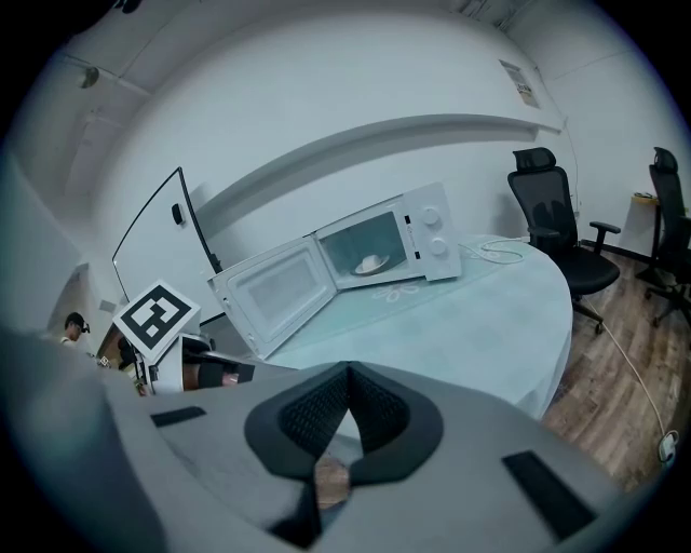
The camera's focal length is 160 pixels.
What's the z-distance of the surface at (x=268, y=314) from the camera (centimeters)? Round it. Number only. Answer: 42
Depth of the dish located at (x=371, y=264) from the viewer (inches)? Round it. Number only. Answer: 22
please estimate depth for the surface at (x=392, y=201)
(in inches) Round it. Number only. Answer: 16
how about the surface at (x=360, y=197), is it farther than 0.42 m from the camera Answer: Yes.
